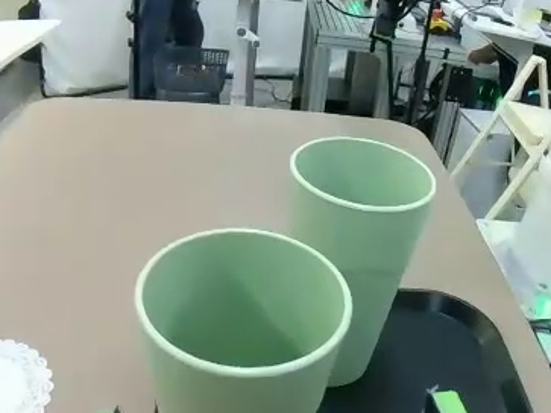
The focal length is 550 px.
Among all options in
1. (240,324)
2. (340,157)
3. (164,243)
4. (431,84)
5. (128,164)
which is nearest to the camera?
(240,324)

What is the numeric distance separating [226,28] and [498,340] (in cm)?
273.8

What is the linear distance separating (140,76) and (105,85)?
1233mm

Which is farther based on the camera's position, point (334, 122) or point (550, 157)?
point (334, 122)

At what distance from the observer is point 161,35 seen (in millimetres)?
2145

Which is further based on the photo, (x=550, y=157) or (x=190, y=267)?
(x=550, y=157)

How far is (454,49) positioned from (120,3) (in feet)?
6.367

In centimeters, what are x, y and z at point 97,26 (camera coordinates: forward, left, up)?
(303.5, 104.7, 107.0)

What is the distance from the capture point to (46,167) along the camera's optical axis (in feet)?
2.021

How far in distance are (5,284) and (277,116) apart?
1.572 feet

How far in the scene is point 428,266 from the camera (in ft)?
1.716

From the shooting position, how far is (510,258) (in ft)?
2.479

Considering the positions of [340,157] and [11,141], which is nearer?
[340,157]

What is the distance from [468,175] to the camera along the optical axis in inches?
76.36

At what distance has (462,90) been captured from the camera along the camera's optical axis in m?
2.118

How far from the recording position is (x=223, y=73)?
2.214 meters

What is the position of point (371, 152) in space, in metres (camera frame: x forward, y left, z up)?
(0.356, -0.063, 0.036)

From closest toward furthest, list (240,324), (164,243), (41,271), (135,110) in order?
(240,324), (41,271), (164,243), (135,110)

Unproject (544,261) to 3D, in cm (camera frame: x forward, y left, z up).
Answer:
(70.1, -37.3, -7.4)

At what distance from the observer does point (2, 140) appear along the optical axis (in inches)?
26.41

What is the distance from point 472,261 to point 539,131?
1.206m

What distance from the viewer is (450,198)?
64.3cm

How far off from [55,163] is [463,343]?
494mm
